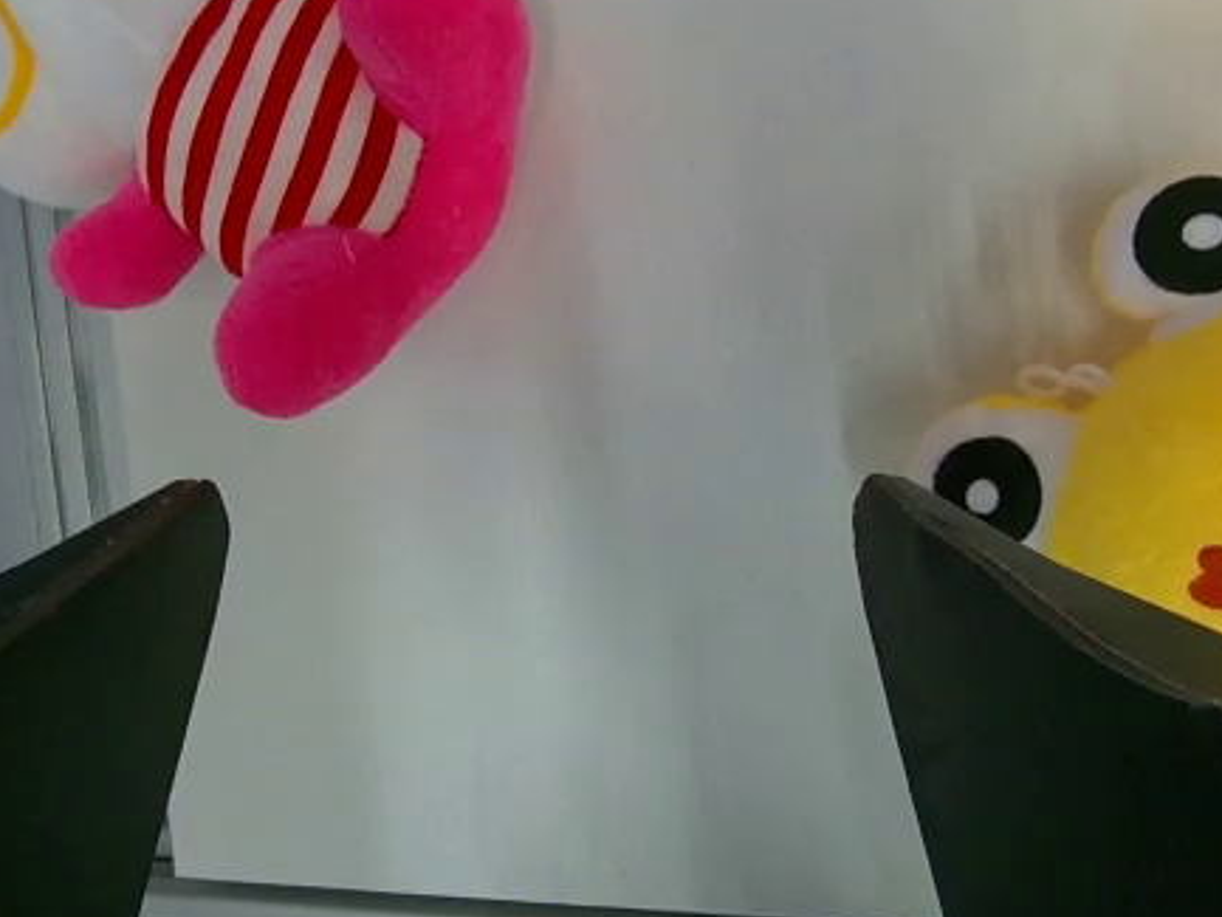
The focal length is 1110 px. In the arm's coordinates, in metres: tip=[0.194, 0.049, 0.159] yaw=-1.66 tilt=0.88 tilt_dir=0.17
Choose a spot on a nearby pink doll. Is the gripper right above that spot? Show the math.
Nearby pink doll: at (289, 111)
Spot straight below the gripper: (707, 420)
Gap right in the image ≈ -0.082 m
Gap up in the image ≈ 0.073 m
Image right, in the arm's axes = (cos(yaw), sin(yaw)) = (cos(-1.66), sin(-1.66)) = (-0.089, -0.996)
Image up, in the arm's axes = (-sin(yaw), cos(yaw)) = (0.996, -0.089)
Move = gap right × image right + gap up × image up = -0.082 × (-0.089, -0.996) + 0.073 × (0.996, -0.089) = (0.080, 0.075) m
Goal = tip + move = (0.194, 0.049) + (0.080, 0.075) = (0.274, 0.124) m
Length of the move = √(0.080² + 0.075²) = 0.110 m
Lined up (within 0.02 m)? 0.110 ≥ 0.02, so no
